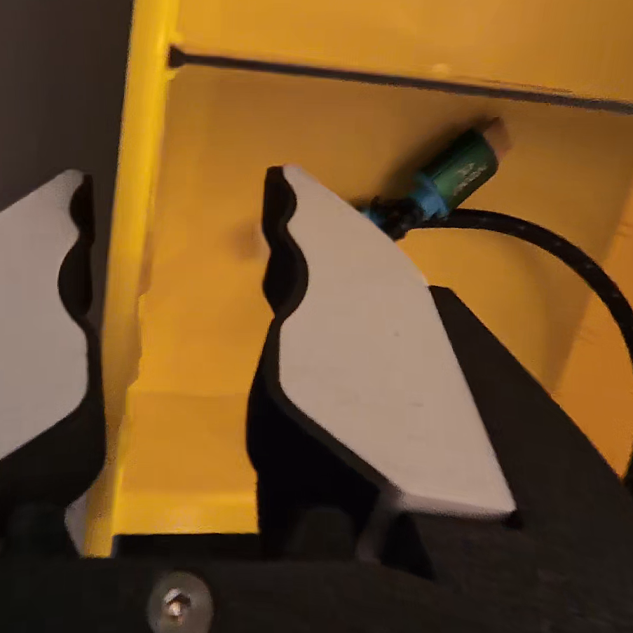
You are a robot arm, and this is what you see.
Question: Would you say the green plug at pixel (461, 172) lies more than 31 centimetres from where the camera is?
Options: No | Yes
Answer: No

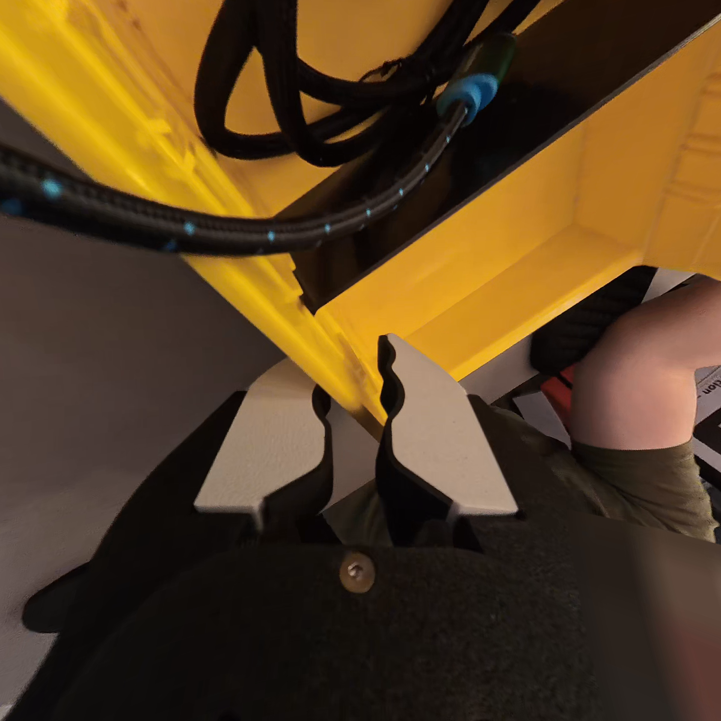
Question: Would you say point (521, 157) lies more than 17 centimetres from where the camera is?
Options: Yes | No
Answer: No

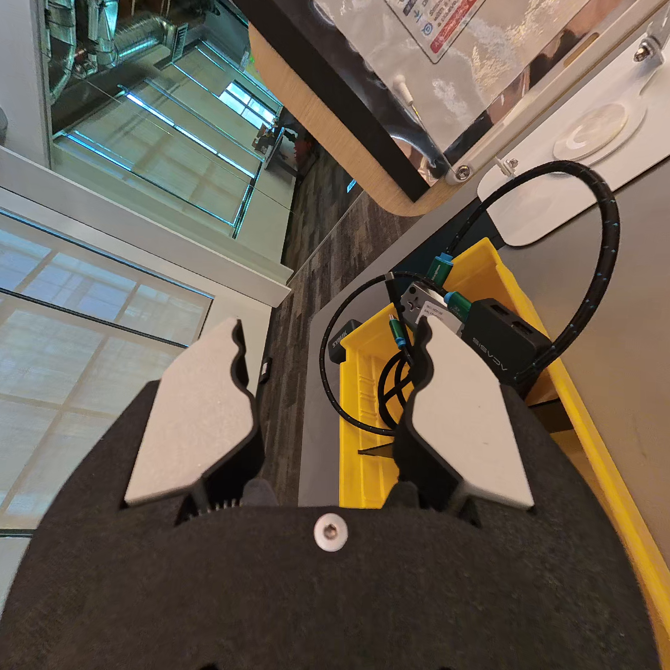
Question: Would you say the dark box-shaped switch at pixel (507, 341) lies more than 8.3 centimetres from where the camera is?
Options: No | Yes
Answer: Yes

